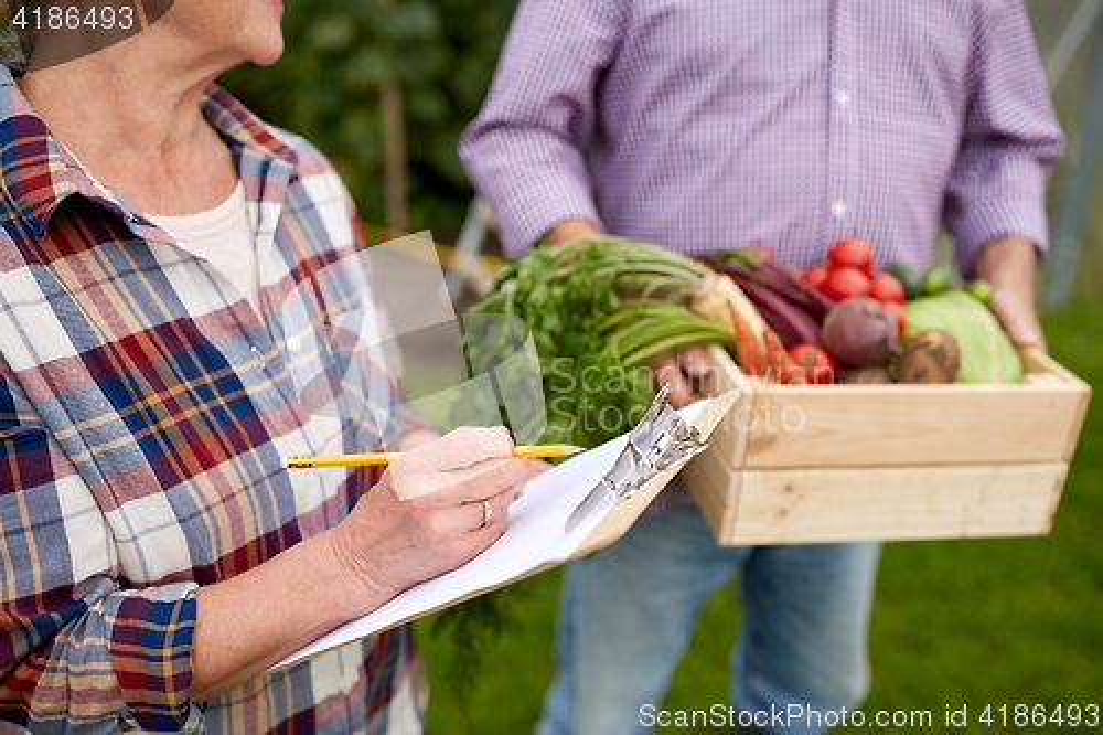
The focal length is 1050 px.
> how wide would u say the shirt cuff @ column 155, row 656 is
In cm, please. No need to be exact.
About 5 cm, judging by the image.
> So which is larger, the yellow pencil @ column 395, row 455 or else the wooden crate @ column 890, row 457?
In real life, the wooden crate.
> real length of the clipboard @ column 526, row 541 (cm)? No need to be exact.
Somewhere around 30 cm.
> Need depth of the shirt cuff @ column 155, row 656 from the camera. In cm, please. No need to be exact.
Close to 64 cm.
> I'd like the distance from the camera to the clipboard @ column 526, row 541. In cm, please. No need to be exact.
Maybe 60 cm.
